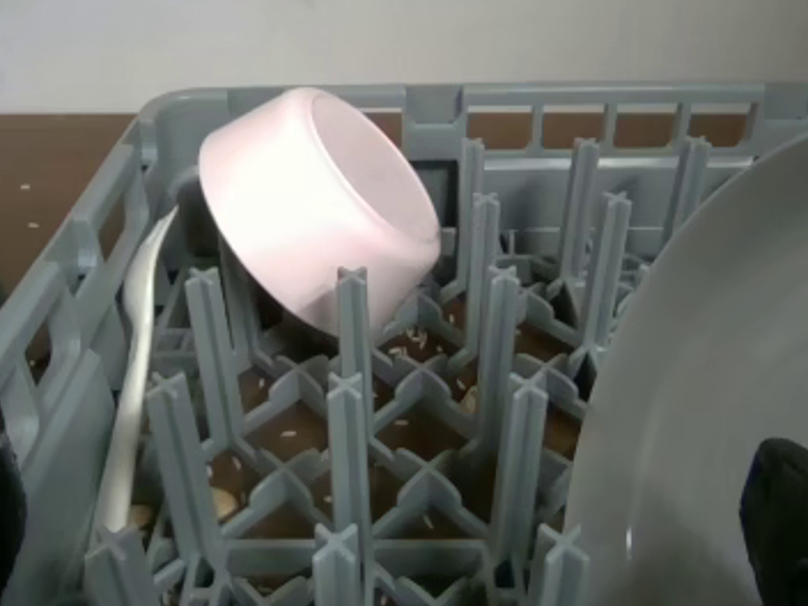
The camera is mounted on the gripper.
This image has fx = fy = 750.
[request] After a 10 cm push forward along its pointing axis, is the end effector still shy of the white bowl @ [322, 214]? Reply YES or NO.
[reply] YES.
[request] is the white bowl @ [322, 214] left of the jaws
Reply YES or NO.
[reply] YES.
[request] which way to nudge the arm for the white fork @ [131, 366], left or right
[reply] From what I can see, left.
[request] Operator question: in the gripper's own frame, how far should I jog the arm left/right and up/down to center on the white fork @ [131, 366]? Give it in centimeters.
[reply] It's 10.2 cm left and 12.1 cm down.
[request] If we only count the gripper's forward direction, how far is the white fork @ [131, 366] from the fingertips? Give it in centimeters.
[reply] 18.2 cm.
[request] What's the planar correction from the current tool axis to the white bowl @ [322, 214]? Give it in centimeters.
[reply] It's 2.1 cm left and 5.5 cm down in the gripper's frame.
